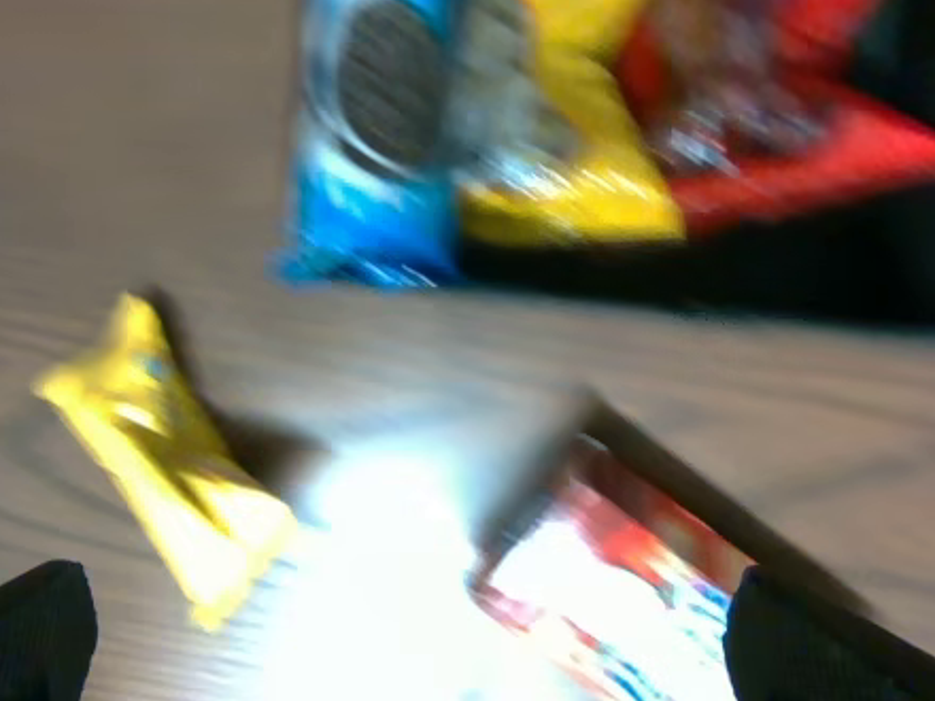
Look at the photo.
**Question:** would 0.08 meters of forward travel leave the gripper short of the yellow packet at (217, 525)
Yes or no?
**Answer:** yes

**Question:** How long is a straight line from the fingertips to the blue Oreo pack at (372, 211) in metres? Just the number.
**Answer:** 0.117

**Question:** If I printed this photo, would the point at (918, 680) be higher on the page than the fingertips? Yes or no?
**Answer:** no

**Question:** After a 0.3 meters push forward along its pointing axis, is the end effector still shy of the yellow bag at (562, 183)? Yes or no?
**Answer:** no

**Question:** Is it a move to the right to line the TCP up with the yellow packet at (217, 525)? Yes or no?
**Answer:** no

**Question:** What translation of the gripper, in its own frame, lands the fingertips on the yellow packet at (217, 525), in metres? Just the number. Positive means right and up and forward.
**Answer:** (-0.072, -0.104, 0.141)

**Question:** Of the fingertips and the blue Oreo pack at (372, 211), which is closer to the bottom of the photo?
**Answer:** the fingertips

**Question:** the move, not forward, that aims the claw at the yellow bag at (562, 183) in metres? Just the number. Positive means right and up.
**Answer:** (0.049, 0.026)

